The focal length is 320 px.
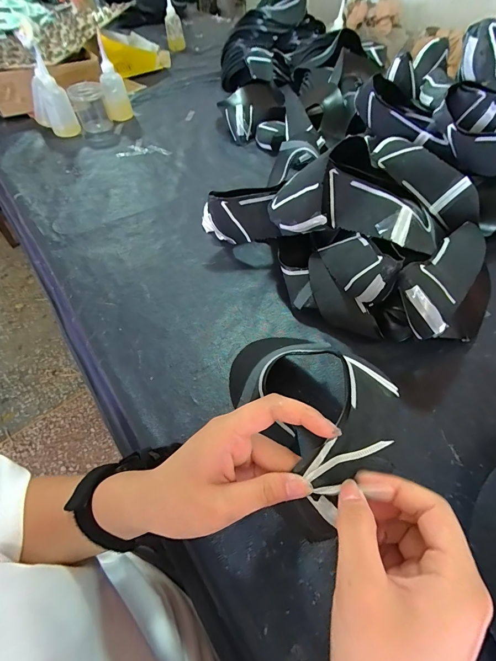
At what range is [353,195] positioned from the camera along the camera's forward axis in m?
0.443

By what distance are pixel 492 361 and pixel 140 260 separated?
0.526 meters

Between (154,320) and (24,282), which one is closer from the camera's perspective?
(154,320)

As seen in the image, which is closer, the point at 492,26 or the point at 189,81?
the point at 492,26

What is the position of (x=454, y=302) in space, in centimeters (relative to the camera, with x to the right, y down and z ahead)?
(23.7, -3.2, 36.8)

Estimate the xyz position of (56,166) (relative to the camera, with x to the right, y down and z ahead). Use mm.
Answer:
(-427, -365, 715)

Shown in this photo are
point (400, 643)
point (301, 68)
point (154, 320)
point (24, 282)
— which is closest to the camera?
point (400, 643)

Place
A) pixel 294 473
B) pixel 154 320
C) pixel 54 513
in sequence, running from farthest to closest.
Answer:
pixel 154 320, pixel 54 513, pixel 294 473

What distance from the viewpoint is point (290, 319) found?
451 mm

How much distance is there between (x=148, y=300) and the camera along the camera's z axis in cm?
47.4

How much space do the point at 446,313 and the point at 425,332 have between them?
0.098 ft

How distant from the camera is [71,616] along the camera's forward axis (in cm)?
21.8

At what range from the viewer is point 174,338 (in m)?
0.434

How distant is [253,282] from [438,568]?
403 mm

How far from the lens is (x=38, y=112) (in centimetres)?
79.2

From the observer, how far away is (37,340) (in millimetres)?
1350

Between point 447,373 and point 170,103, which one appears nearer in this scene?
point 447,373

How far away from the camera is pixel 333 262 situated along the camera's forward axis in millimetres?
442

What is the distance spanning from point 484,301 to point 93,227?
2.132 feet

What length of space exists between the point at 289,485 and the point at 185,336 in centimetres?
27.9

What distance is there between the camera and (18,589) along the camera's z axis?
200 millimetres

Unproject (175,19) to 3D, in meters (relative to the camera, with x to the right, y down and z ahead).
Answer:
(-0.266, -1.139, 1.177)

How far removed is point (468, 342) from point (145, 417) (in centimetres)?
41.9
